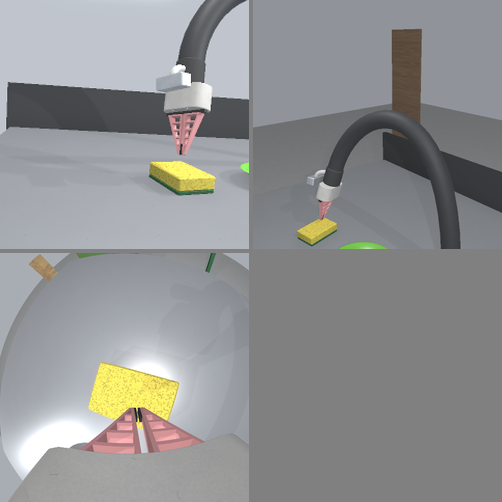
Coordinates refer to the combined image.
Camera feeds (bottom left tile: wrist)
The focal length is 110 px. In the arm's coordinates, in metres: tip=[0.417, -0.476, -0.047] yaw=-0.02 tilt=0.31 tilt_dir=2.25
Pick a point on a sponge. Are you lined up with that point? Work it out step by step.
Sponge: at (131, 392)
Spot straight below the gripper: (138, 406)
Offset right in the image ≈ -0.008 m
Offset up in the image ≈ 0.017 m
Image right, in the arm's axes = (cos(yaw), sin(yaw)) = (cos(-0.02), sin(-0.02)) = (1.000, -0.020)
Image up, in the arm's axes = (-sin(yaw), cos(yaw)) = (0.020, 1.000)
Move = offset right × image right + offset up × image up = -0.008 × (1.000, -0.020) + 0.017 × (0.020, 1.000) = (-0.008, 0.017) m
Target = tip + move = (0.417, -0.476) + (-0.008, 0.017) = (0.409, -0.459) m
Length of the move = √((-0.008)² + 0.017²) = 0.019 m
Lined up (within 0.02 m)? 0.019 < 0.02, so yes
